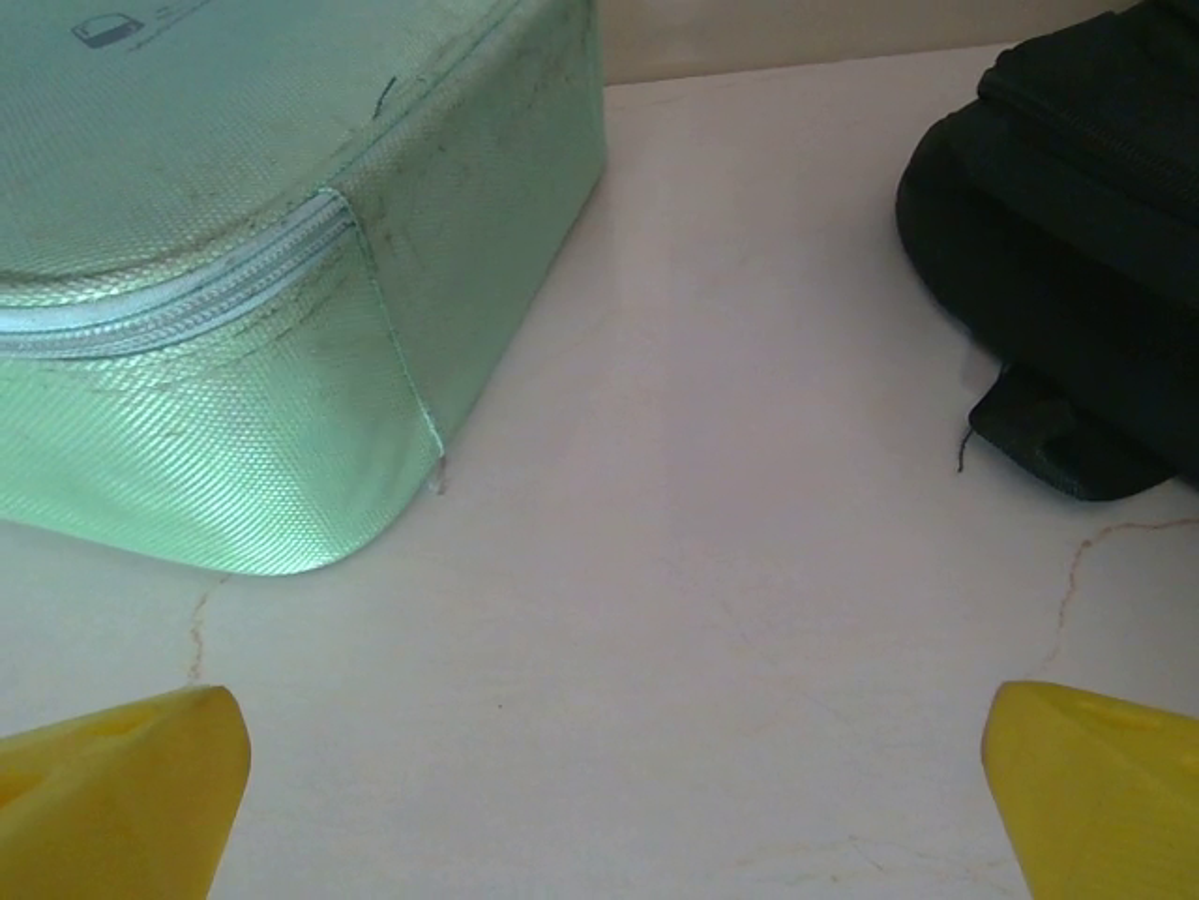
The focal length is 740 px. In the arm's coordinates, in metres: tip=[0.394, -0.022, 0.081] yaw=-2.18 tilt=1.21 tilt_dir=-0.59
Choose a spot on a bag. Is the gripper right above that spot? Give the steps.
Bag: pixel (1046, 210)
Going straight down, the gripper lands at: (630, 863)
Gap right in the picture ≈ 0.114 m
Gap up in the picture ≈ 0.136 m
Picture right, in the arm's axes = (cos(yaw), sin(yaw)) = (cos(-2.18), sin(-2.18)) = (-0.572, -0.820)
Picture up, in the arm's axes = (-sin(yaw), cos(yaw)) = (0.820, -0.572)
Move = gap right · picture right + gap up · picture up = 0.114 · (-0.572, -0.820) + 0.136 · (0.820, -0.572) = (0.046, -0.171) m
Goal = tip + move = (0.394, -0.022) + (0.046, -0.171) = (0.440, -0.193) m
Distance to move = √(0.046² + (-0.171)²) = 0.177 m
Lined up (within 0.02 m)? 0.177 ≥ 0.02, so no
